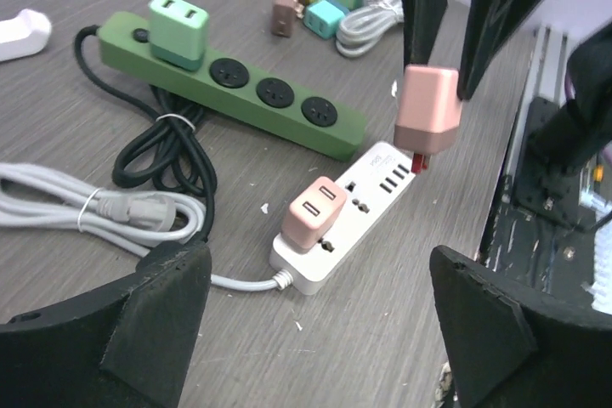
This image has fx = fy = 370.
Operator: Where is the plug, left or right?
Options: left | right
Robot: right
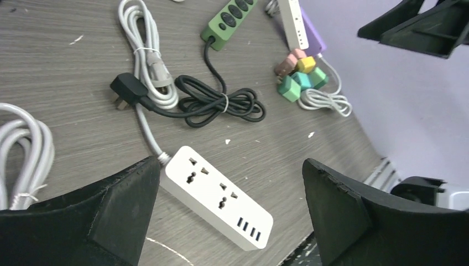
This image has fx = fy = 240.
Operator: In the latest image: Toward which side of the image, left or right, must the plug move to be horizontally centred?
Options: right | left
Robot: right
